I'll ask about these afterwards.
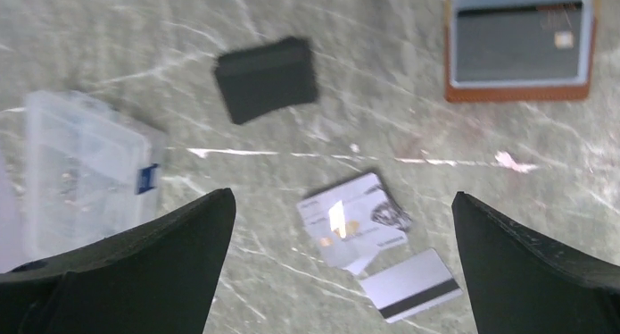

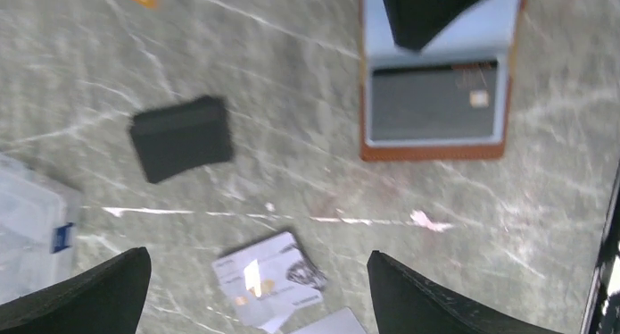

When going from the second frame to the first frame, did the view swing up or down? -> down
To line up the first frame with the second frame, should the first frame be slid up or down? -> down
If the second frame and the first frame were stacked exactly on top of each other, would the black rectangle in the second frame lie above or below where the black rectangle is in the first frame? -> below
